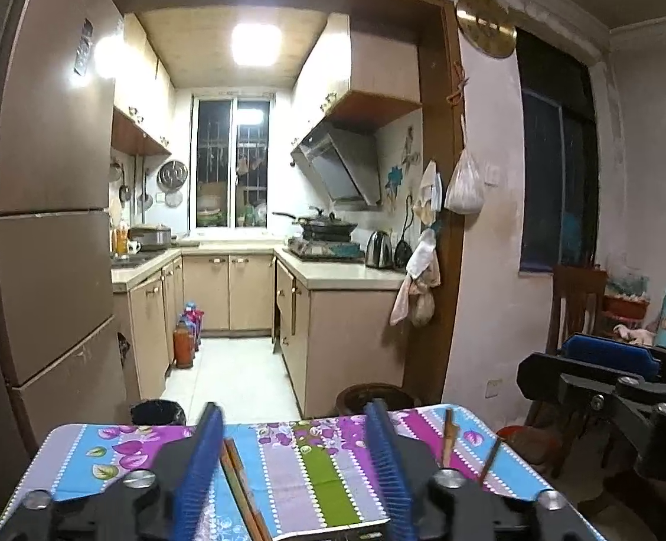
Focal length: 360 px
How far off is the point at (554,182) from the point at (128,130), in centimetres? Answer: 250.4 cm
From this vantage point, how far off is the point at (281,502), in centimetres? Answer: 38.3 cm
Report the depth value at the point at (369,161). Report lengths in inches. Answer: 86.7 in
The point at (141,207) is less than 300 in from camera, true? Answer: Yes
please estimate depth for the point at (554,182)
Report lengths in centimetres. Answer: 164.6 cm
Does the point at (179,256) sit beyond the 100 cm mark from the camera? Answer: Yes
